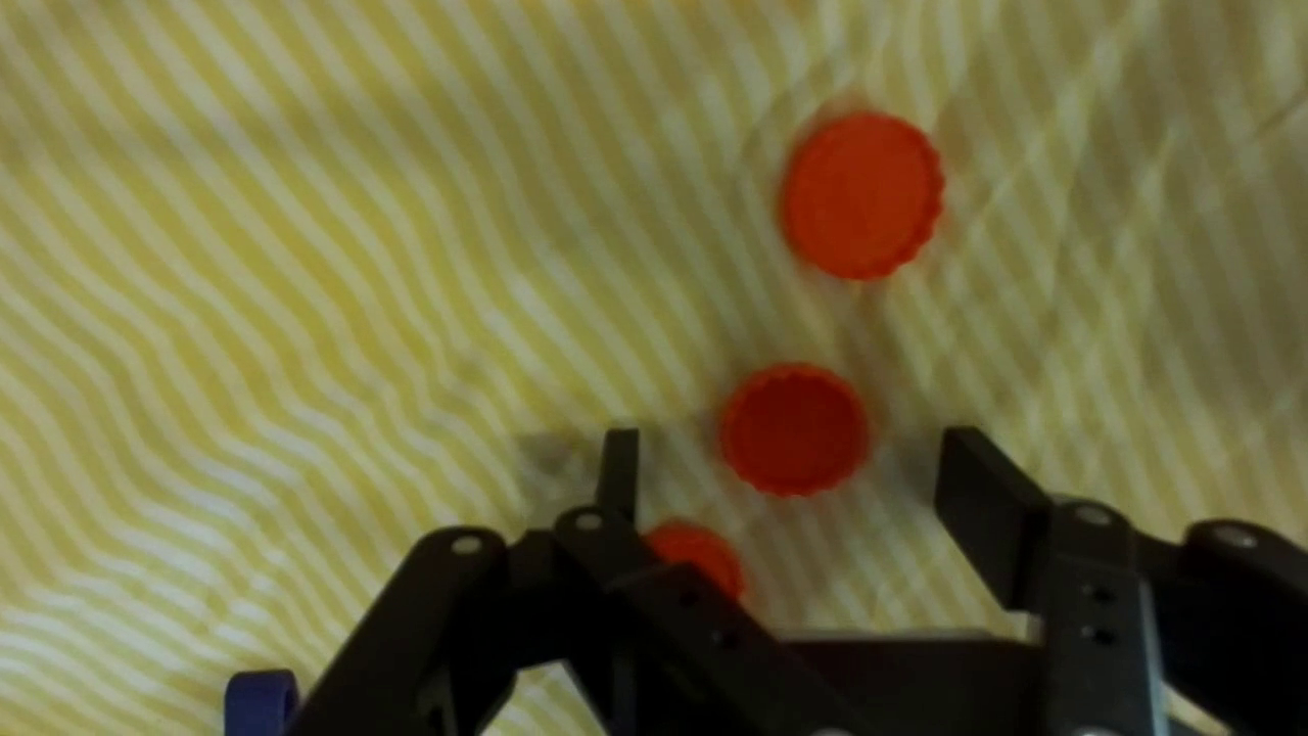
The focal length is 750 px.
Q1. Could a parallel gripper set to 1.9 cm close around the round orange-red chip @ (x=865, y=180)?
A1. No.

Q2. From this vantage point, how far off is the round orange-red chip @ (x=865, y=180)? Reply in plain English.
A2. The camera is 13.9 cm from the round orange-red chip @ (x=865, y=180).

